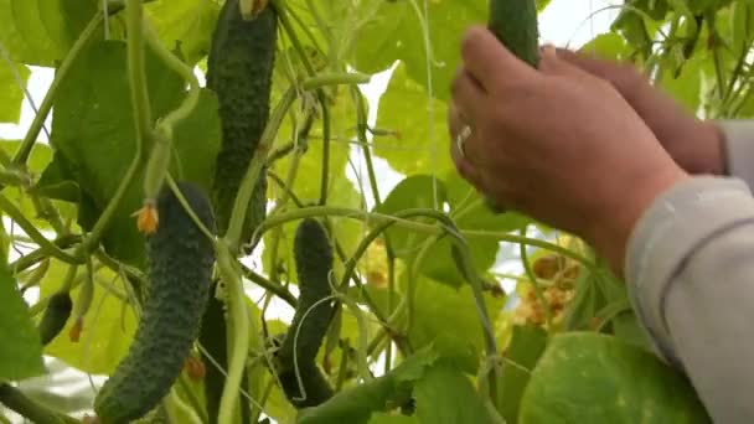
> please estimate depth for the dark green cucumber @ [308, 320]
[inches] Number only.
41.1
> please estimate depth for the large green leaf @ [114, 138]
[inches] Number only.
37.8
> please estimate depth for the spot at [195, 264]
[inches] Number only.
34.2
> please estimate depth for the spot at [681, 198]
[inches] Number only.
34.4
> please estimate depth for the spot at [547, 122]
[inches] Number only.
36.7
